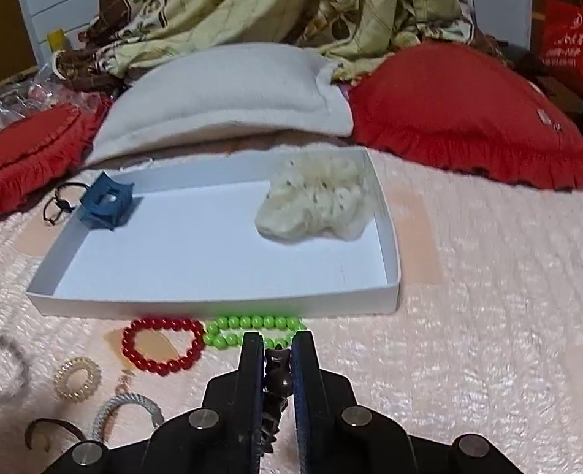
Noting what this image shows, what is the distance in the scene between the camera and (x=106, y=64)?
89.2 centimetres

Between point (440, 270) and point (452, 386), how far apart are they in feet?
0.37

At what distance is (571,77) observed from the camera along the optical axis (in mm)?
770

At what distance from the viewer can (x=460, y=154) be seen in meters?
0.43

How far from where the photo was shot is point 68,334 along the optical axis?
0.966 ft

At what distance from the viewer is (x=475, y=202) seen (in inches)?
15.04

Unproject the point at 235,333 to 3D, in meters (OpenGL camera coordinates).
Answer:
(-0.044, -0.076, -0.286)

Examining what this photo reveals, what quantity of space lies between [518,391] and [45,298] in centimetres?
40.0

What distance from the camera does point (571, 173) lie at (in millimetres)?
378

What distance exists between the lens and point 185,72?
0.53m

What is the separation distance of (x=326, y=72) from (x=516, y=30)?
850 mm

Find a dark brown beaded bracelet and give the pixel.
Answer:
(276, 380)

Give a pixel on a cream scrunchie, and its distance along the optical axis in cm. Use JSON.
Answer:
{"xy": [317, 199], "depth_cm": 35.1}

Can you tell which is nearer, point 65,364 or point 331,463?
point 331,463

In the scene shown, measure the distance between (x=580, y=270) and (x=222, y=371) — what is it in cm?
34.0

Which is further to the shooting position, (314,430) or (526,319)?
(526,319)

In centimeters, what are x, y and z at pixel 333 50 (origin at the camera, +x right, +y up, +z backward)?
(11.8, 50.5, -93.4)

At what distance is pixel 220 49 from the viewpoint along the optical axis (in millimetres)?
586

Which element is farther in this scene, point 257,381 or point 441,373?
point 441,373

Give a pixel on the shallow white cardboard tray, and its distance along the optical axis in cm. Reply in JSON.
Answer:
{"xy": [216, 303], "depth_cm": 27.6}
